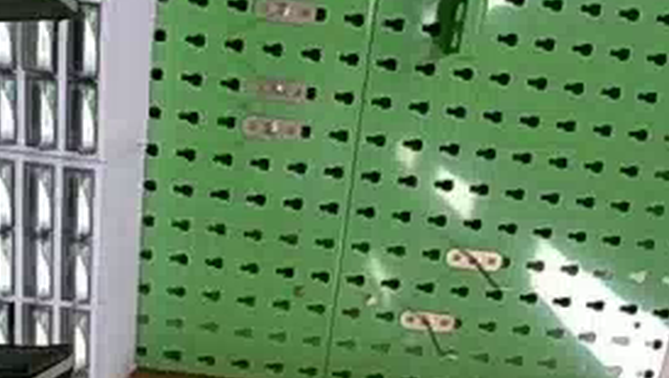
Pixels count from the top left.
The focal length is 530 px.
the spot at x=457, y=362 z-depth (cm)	84.3
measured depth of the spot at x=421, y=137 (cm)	76.1
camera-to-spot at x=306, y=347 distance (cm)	83.0
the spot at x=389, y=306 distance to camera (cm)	81.8
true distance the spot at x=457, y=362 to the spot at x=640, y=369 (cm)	29.5
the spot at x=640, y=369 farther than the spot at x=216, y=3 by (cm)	14.4
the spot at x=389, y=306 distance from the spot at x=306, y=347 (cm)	14.6
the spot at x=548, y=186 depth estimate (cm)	78.3
